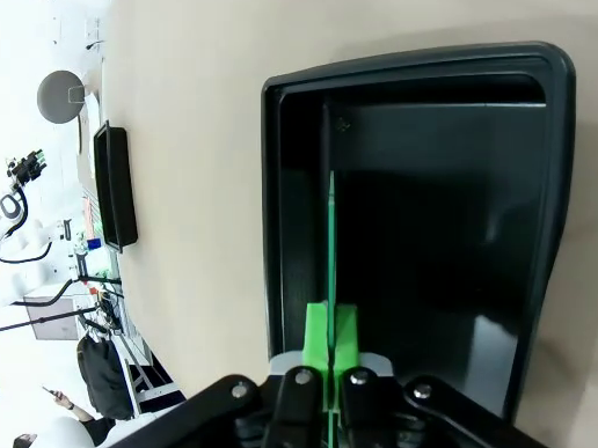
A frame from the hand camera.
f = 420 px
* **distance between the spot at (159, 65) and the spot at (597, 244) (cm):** 42.0
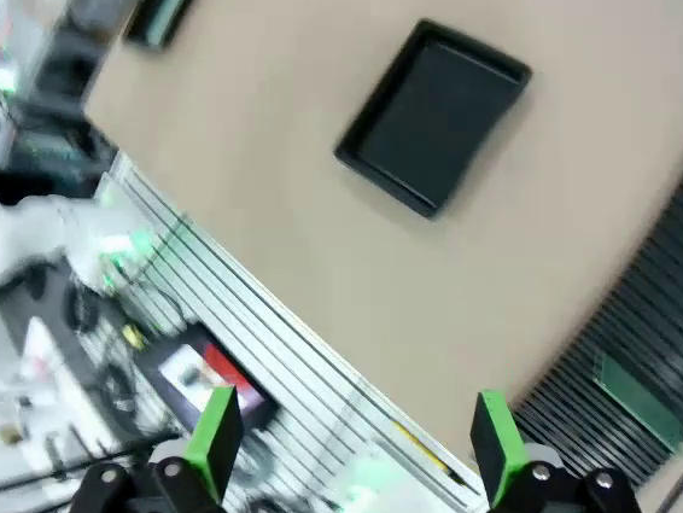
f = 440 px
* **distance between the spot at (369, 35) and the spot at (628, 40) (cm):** 30.3
